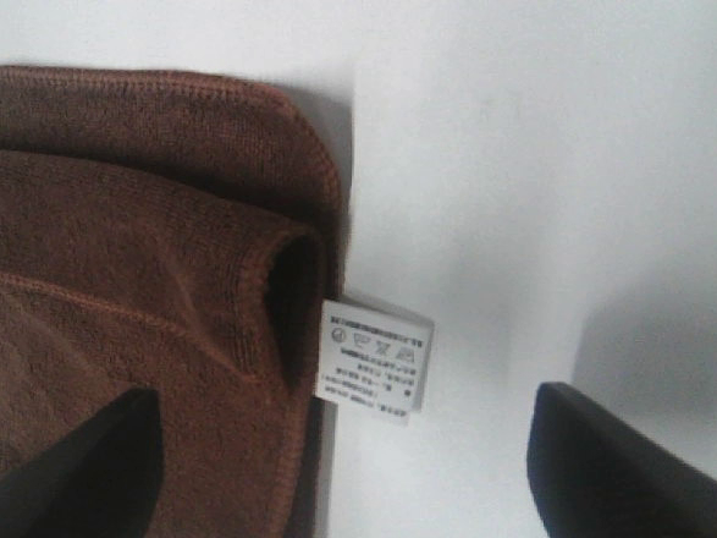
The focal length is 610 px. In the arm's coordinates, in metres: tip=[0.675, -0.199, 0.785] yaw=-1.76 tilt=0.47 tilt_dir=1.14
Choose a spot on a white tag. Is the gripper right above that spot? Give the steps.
White tag: at (373, 351)
Where the gripper would land: (383, 387)
Error right in the image: about -0.002 m
Error up in the image: about 0.008 m
Image right, in the arm's axes = (cos(yaw), sin(yaw)) = (cos(-1.76), sin(-1.76)) = (-0.188, -0.982)
Image up, in the arm's axes = (-sin(yaw), cos(yaw)) = (0.982, -0.188)
Move = error right * image right + error up * image up = -0.002 * (-0.188, -0.982) + 0.008 * (0.982, -0.188) = (0.008, 0.000) m
Target = tip + move = (0.675, -0.199) + (0.008, 0.000) = (0.683, -0.199) m
Length of the move = sqrt(0.008^2 + 0.000^2) = 0.008 m
Lined up (within 0.02 m)? 0.008 < 0.02, so yes
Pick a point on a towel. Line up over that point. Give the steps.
Towel: at (144, 217)
Where the gripper would land: (383, 387)
Error right in the image: about -0.057 m
Error up in the image: about 0.036 m
Image right, in the arm's axes = (cos(yaw), sin(yaw)) = (cos(-1.76), sin(-1.76)) = (-0.188, -0.982)
Image up, in the arm's axes = (-sin(yaw), cos(yaw)) = (0.982, -0.188)
Move = error right * image right + error up * image up = -0.057 * (-0.188, -0.982) + 0.036 * (0.982, -0.188) = (0.046, 0.049) m
Target = tip + move = (0.675, -0.199) + (0.046, 0.049) = (0.721, -0.150) m
Length of the move = sqrt(0.046^2 + 0.049^2) = 0.067 m
Already lined up (within 0.02 m)? 0.067 >= 0.02, so no
